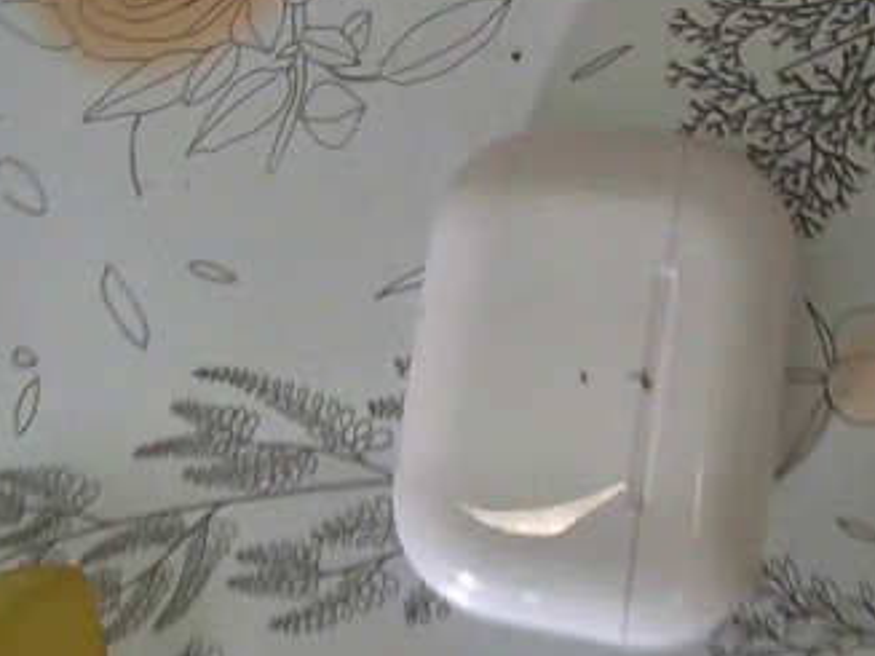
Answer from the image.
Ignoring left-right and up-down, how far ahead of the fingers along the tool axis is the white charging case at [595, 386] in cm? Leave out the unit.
2.9
